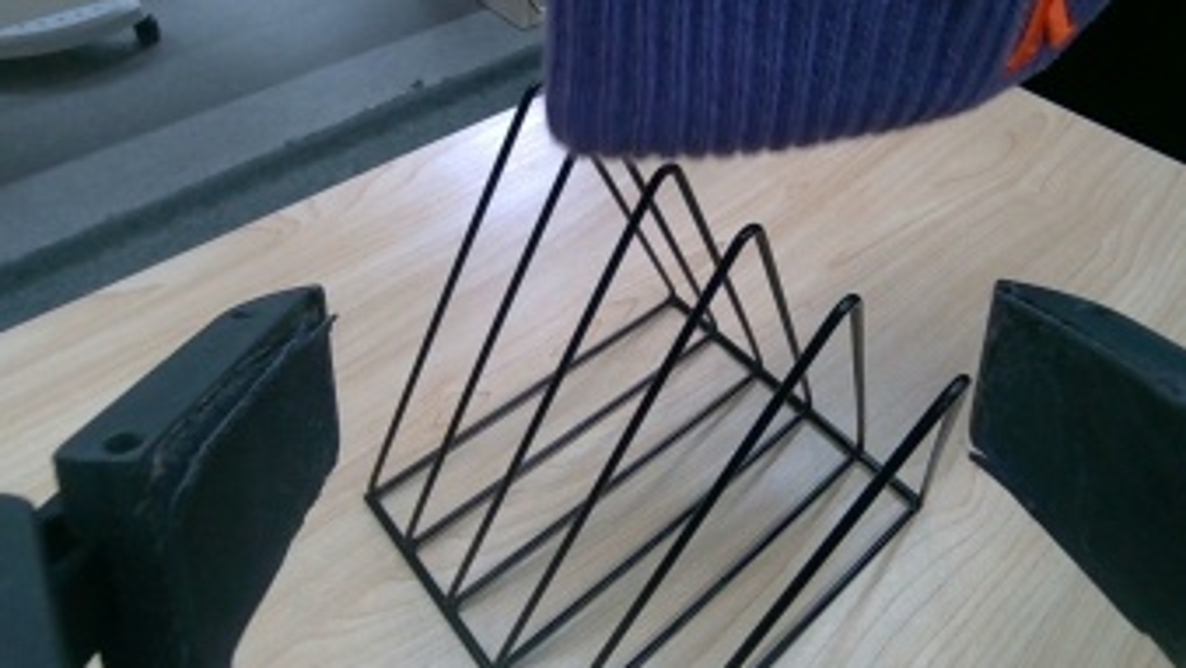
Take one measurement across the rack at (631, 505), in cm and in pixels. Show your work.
True size ≈ 23.4 cm
Opposite edges: (433, 315), (829, 604)
Apparent size = √((829 − 433)² + (604 − 315)²) = 490 px
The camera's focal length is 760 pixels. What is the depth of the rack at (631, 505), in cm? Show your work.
Distance = focal length × true size ÷ apparent size = 760 × 23.4 ÷ 490 = 36.3 cm
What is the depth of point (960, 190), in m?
0.50
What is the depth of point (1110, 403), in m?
0.07
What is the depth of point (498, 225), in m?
0.46
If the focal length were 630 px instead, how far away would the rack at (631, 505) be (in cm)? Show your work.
Distance = focal length × true size ÷ apparent size = 630 × 23.4 ÷ 490 = 30.1 cm
